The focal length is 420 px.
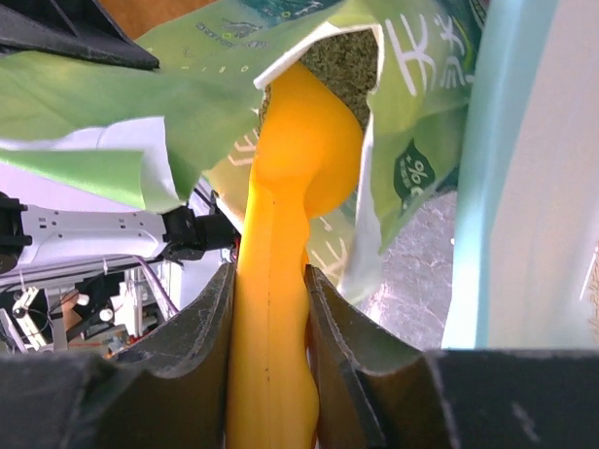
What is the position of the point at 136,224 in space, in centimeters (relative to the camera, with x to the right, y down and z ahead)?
(-24.2, 0.1, 61.0)

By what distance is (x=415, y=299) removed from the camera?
42.2 cm

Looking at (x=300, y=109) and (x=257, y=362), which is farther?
(x=300, y=109)

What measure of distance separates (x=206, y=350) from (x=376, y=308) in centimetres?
41.3

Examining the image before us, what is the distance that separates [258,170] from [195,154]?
0.028 metres

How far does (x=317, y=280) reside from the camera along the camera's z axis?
0.123 m

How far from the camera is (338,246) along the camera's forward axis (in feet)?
0.582

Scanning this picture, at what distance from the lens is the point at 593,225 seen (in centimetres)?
27.7

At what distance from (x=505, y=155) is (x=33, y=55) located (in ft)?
0.695

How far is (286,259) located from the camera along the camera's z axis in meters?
0.127

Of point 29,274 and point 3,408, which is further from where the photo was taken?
point 29,274

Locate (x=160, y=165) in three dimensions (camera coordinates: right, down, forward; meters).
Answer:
(-0.052, -0.022, 0.153)

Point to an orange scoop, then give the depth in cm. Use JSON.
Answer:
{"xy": [295, 233], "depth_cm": 13.6}

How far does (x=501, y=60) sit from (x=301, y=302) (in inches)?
4.52

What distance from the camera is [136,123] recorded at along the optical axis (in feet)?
0.515

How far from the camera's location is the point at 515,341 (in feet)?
0.973

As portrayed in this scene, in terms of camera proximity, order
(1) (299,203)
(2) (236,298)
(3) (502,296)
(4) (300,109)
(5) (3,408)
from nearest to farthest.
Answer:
(5) (3,408) → (2) (236,298) → (1) (299,203) → (4) (300,109) → (3) (502,296)

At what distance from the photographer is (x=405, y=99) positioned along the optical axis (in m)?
0.171
